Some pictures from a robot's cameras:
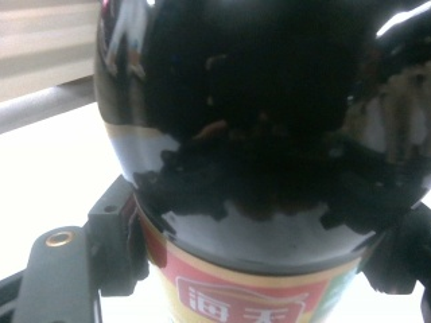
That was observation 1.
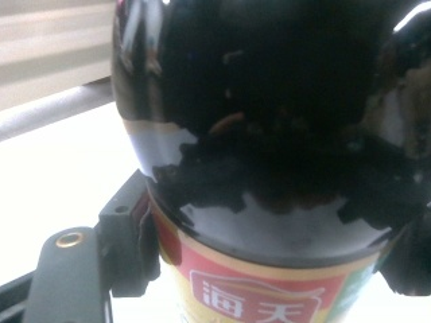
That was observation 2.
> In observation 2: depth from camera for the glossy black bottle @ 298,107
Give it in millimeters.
42 mm
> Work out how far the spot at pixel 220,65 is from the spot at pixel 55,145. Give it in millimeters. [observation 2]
341 mm
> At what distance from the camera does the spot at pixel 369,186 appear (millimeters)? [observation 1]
48 mm
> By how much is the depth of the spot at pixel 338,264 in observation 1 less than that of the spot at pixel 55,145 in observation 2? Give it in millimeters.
271 mm
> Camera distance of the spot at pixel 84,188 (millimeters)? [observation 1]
245 mm
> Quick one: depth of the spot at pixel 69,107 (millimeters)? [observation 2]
1555 mm
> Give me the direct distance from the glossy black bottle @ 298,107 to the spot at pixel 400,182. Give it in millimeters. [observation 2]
23 mm
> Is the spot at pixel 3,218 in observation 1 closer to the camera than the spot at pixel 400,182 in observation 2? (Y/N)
N
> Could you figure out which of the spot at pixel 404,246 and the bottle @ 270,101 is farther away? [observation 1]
The spot at pixel 404,246
